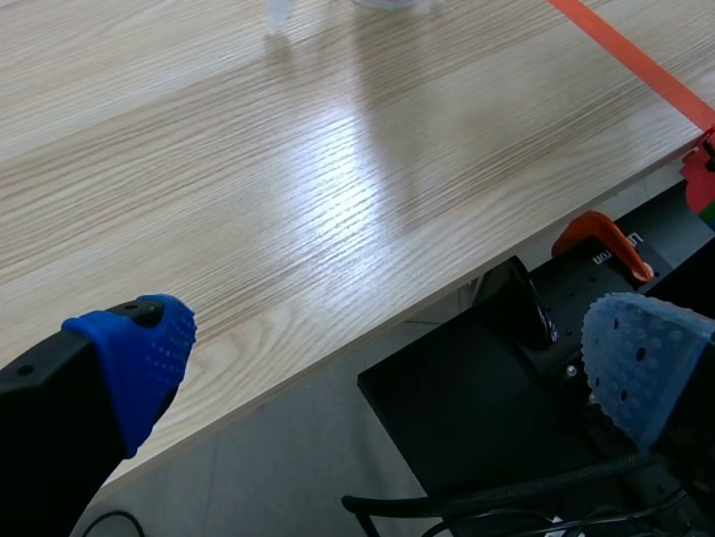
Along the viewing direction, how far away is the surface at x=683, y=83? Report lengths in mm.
Maybe 348 mm.
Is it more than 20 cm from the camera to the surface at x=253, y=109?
Yep
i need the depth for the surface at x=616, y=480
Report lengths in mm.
About 434 mm.
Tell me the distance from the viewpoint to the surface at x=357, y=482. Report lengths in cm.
Estimated at 96.0 cm.
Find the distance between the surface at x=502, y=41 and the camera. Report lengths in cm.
36.2 cm.
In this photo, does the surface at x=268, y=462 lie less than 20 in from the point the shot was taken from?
Nope
